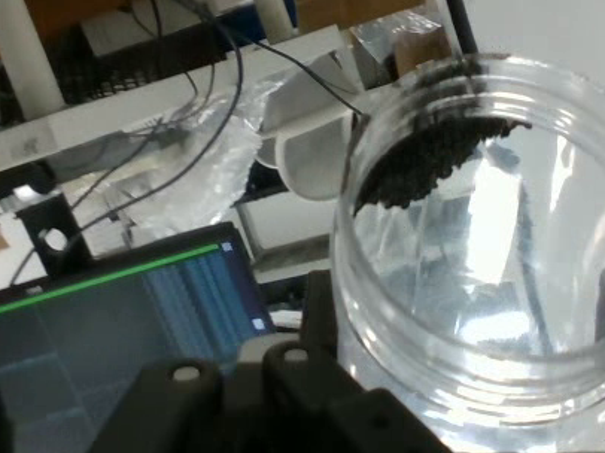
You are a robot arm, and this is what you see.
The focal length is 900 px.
(1) Checking: how far is the spot at [63, 352] from my camera right now?
Solution: 1.20 metres.
(2) Which is closer: the spot at [313, 14], the spot at [155, 334]?
Solution: The spot at [155, 334].
(3) Range to the spot at [382, 0]?
Solution: 1.37 metres.
(4) camera to the spot at [532, 20] distance pls
Solution: 1.17 metres.
(5) Report the depth value at the spot at [173, 187].
Solution: 2.02 metres.
(6) Find the depth of the spot at [52, 304].
Solution: 1.18 metres.
